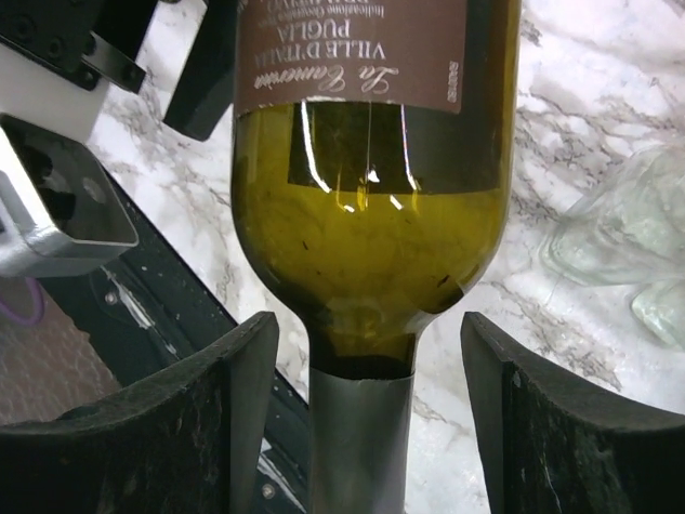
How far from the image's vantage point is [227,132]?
47.3cm

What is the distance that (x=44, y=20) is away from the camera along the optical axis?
0.124m

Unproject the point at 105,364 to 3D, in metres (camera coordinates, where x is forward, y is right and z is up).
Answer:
(0.479, -0.230, -0.105)

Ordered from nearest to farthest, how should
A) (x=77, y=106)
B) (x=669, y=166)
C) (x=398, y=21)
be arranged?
(x=398, y=21) → (x=77, y=106) → (x=669, y=166)

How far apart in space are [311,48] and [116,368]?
46.1 cm

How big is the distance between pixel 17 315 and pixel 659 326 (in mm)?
602

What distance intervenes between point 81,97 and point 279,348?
0.310 m

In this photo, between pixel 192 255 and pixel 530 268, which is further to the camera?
pixel 192 255

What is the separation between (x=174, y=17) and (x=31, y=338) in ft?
1.173

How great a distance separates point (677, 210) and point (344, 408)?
150mm

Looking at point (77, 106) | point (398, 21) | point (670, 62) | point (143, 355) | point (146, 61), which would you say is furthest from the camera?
point (146, 61)

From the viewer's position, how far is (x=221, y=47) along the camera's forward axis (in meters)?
0.172

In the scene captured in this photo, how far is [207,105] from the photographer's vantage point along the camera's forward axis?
0.588ft

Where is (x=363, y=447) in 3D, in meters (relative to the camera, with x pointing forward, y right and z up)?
(0.118, 0.005, -0.048)

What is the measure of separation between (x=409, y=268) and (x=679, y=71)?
1.370 ft

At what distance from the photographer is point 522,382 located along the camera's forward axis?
0.084 metres

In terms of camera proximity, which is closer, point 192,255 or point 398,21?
point 398,21

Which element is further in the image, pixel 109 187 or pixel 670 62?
pixel 670 62

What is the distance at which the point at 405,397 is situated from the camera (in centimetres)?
12.2

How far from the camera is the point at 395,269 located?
10.2cm

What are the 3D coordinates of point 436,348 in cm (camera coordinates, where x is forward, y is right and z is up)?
(40.4, 8.3, -8.0)

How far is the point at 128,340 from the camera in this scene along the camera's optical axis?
1.558 feet

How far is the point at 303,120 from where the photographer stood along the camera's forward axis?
0.316ft
